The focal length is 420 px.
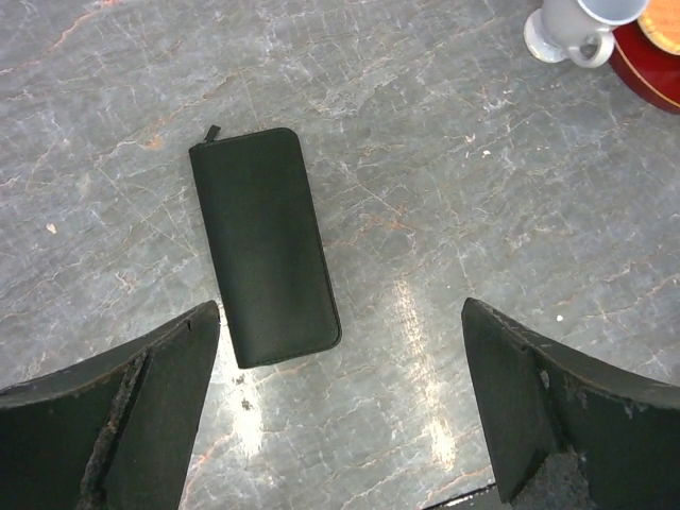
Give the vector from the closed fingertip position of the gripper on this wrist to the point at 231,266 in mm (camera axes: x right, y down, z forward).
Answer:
(-108, -9, 250)

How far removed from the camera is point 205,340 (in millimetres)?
132

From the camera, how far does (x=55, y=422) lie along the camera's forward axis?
64 millimetres

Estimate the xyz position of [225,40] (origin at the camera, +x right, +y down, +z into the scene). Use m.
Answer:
(-0.125, -0.223, 0.428)

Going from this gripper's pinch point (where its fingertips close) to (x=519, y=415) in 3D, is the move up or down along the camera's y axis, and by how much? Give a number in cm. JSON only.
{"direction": "down", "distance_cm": 2.0}

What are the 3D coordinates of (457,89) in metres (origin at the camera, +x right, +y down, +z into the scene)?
(0.124, -0.186, 0.463)

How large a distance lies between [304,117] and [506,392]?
0.384 m

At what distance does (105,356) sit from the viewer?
0.307 ft

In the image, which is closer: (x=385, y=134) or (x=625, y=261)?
(x=385, y=134)

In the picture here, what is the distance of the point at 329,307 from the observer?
41.3 centimetres

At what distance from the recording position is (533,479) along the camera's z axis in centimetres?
9.3

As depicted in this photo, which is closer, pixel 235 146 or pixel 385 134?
pixel 235 146

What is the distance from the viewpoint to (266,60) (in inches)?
17.05

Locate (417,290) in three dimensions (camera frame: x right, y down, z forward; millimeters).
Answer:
(76, 36, 445)

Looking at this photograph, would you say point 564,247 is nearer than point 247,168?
No

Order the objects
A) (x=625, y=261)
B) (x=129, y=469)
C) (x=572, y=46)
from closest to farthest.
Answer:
(x=129, y=469)
(x=572, y=46)
(x=625, y=261)

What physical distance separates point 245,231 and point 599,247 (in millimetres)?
399

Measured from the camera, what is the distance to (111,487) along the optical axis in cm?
7.9

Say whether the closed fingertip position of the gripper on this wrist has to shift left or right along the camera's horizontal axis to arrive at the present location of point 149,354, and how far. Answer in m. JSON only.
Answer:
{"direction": "left", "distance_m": 0.044}

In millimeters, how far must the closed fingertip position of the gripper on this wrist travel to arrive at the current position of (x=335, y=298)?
285

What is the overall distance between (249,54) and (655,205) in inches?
19.60

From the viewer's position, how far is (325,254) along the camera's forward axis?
43.3 centimetres

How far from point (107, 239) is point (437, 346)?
35.1 cm

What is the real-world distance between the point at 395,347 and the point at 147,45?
401mm

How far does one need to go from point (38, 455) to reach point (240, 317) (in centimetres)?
34.2

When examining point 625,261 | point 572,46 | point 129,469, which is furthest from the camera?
point 625,261

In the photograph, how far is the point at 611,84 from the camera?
0.492 metres
